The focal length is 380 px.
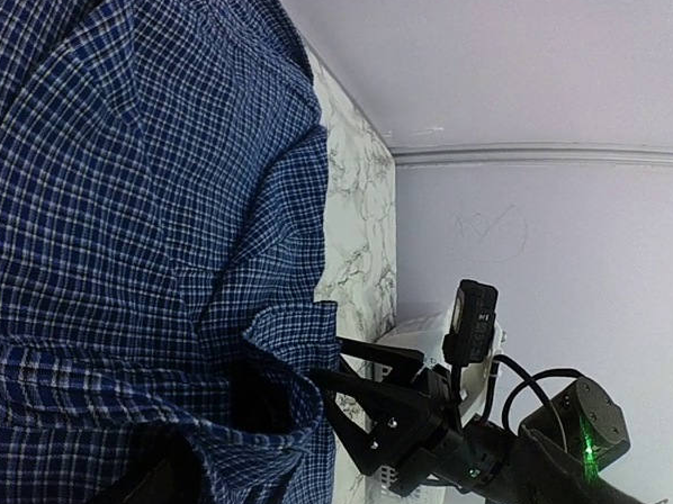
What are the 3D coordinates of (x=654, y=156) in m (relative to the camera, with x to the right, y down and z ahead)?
(0.626, -0.195, 0.552)

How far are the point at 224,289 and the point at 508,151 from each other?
0.627m

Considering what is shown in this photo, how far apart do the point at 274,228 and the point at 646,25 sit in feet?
1.383

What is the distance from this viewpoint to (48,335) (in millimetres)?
102

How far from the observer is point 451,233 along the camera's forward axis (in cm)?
70.0

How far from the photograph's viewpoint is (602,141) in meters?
0.571

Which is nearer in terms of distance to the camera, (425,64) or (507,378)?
(425,64)

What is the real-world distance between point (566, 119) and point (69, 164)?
64.3 cm

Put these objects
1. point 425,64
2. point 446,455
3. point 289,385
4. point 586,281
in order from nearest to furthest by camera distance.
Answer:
point 289,385 → point 446,455 → point 425,64 → point 586,281

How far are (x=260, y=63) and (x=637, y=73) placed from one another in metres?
0.459

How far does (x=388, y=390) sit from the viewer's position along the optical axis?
0.222 metres

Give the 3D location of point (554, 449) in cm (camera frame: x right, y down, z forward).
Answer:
(5.2, 4.8, 7.2)

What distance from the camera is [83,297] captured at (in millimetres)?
114

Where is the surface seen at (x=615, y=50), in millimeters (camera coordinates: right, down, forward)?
(314, -235, 310)

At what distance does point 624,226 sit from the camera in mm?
584

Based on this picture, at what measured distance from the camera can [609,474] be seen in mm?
543

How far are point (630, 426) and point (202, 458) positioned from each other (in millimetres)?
816

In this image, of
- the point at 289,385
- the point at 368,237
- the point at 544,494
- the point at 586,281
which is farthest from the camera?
the point at 586,281

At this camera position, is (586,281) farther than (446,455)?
Yes

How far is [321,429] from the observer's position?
262 mm

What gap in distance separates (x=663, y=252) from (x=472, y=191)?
1.373ft

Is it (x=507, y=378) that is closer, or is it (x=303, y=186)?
(x=303, y=186)

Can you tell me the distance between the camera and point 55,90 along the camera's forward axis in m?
0.093
